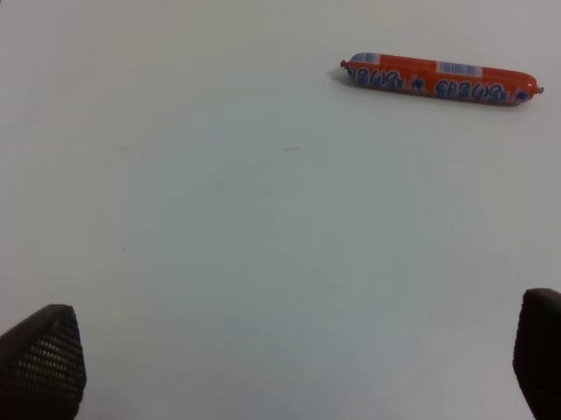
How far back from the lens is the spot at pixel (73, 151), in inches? 17.8 inches.
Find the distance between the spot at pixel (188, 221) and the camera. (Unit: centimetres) 41.5 centimetres.
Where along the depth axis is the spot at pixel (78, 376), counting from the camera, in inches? 4.7 inches.
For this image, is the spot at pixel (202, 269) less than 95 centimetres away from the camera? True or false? True.
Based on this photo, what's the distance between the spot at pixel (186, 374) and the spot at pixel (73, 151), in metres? 0.218 metres.
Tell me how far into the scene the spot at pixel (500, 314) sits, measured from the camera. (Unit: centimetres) 37.7 centimetres.
